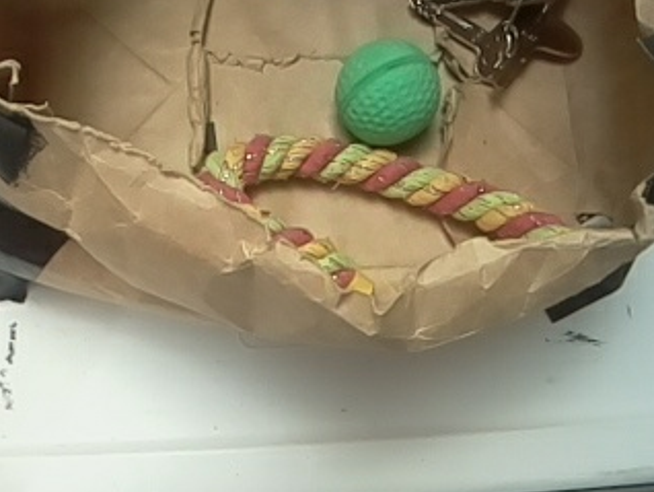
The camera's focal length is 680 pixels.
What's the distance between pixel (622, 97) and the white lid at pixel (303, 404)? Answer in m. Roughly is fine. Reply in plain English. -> Somewhere around 0.18 m.
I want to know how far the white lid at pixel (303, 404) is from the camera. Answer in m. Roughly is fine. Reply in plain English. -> About 0.27 m from the camera.
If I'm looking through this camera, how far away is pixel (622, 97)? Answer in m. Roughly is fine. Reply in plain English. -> The depth is 0.30 m.
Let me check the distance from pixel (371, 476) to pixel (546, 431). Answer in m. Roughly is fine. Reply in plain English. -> Roughly 0.07 m in a straight line.
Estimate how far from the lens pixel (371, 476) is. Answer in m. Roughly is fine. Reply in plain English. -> Looks like 0.27 m.
